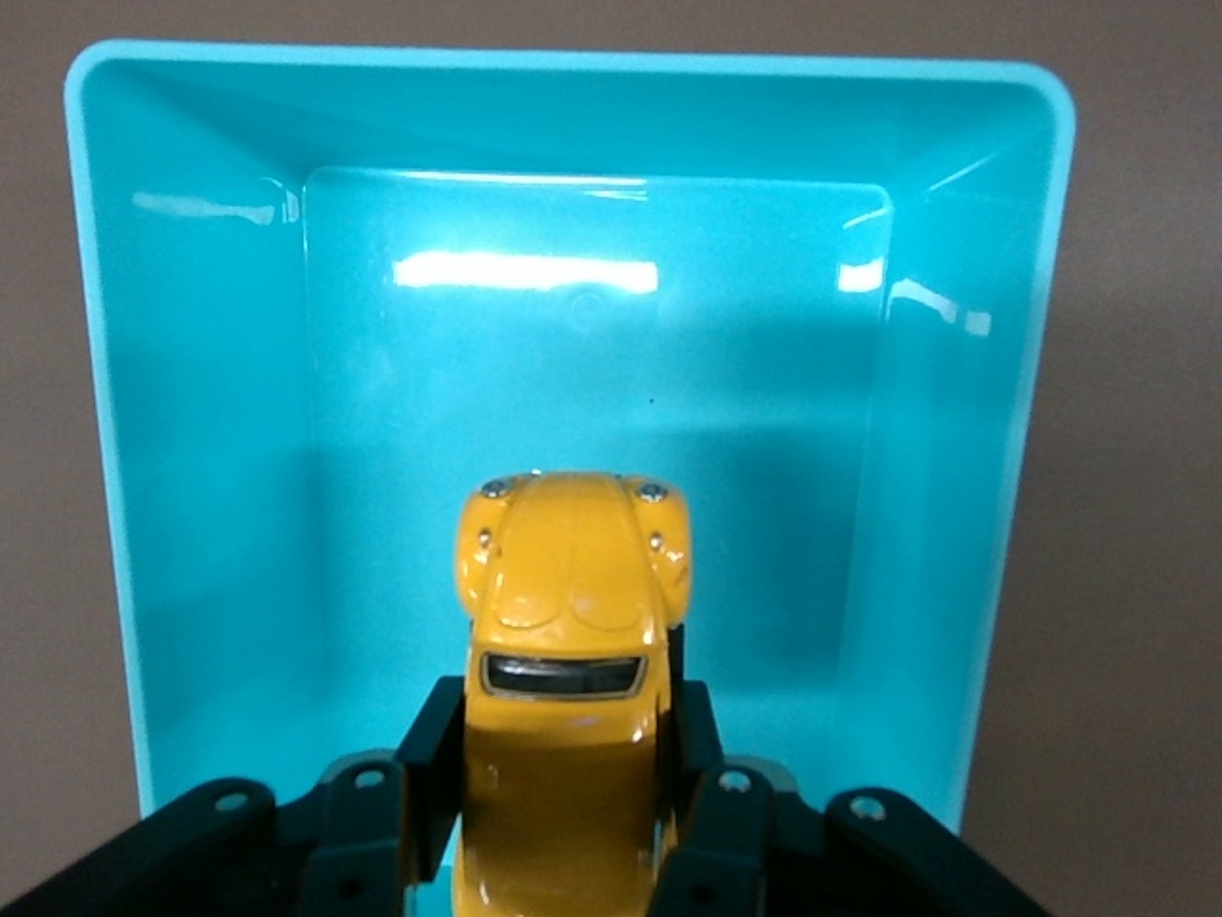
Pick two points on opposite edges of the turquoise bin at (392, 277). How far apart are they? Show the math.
Real size ≈ 23.7 cm
Edges: (100, 426), (1022, 441)
Apparent size = √((1022 - 100)² + (441 - 426)²) = 922 px
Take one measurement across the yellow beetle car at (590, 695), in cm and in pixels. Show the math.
Real size ≈ 3.6 cm
Edges: (467, 694), (669, 696)
Apparent size = √((669 - 467)² + (696 - 694)²) = 202 px
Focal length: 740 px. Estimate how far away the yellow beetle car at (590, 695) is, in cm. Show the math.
Depth = focal length · real size / apparent size = 740 · 3.6 / 202 = 13.2 cm
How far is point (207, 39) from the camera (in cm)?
26.7
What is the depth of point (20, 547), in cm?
31.4
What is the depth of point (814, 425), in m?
0.283
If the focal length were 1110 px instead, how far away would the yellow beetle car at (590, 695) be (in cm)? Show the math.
Depth = focal length · real size / apparent size = 1110 · 3.6 / 202 = 19.8 cm
